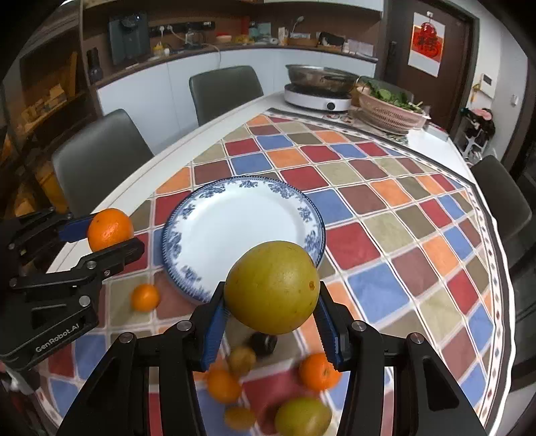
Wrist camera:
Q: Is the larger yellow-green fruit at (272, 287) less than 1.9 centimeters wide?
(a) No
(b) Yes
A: (a) No
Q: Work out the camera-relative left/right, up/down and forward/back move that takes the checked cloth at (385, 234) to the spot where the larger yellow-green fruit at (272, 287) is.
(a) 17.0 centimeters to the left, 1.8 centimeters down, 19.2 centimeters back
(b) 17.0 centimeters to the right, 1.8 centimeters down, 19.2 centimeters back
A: (a) 17.0 centimeters to the left, 1.8 centimeters down, 19.2 centimeters back
